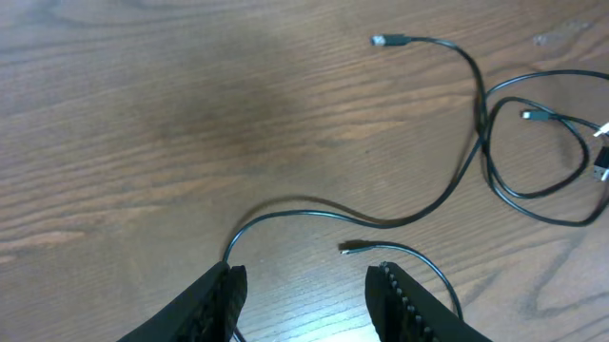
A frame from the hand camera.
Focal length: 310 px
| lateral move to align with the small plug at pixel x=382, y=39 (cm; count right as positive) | 8.8 |
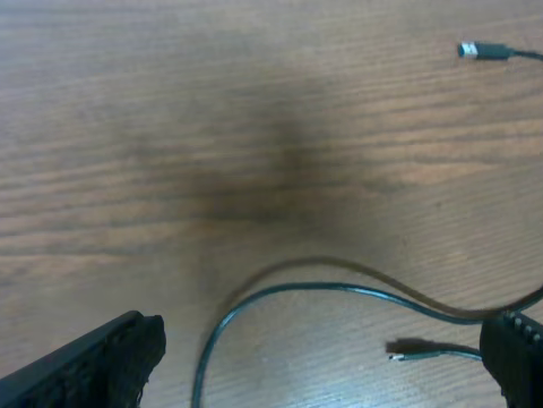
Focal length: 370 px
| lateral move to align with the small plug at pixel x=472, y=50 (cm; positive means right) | 12.1 |
